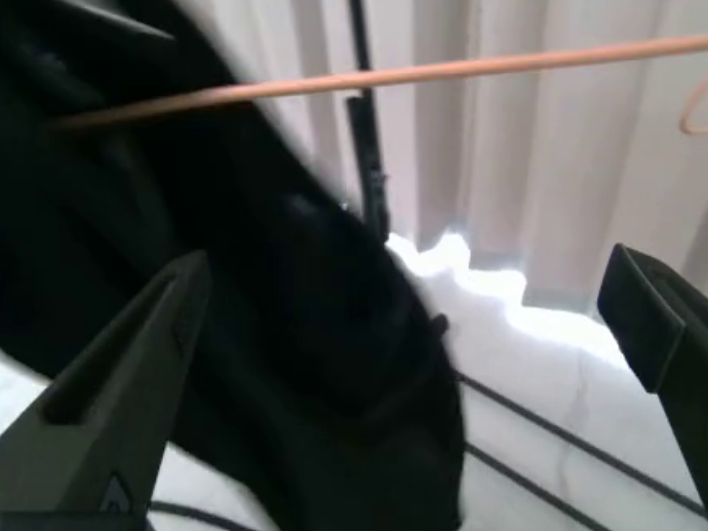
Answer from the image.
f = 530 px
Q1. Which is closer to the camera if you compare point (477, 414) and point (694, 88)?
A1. point (694, 88)

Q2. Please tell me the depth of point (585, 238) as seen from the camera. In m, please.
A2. 1.131

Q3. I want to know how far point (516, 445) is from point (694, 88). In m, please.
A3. 0.727

